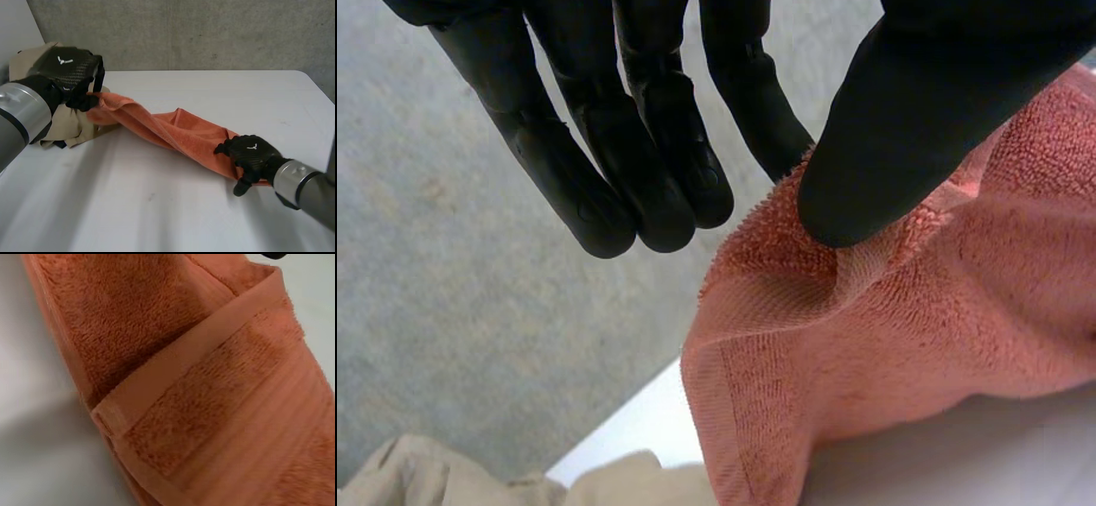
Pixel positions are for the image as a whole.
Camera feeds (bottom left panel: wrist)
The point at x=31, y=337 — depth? ~23.0 cm
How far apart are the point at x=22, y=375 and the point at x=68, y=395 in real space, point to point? ~2.9 cm
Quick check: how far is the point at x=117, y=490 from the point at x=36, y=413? ~5.8 cm
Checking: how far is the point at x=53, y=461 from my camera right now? ~19.5 cm
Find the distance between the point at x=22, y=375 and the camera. ~21.4 cm
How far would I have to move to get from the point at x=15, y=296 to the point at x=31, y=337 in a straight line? ~3.6 cm
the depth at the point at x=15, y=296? ~24.3 cm
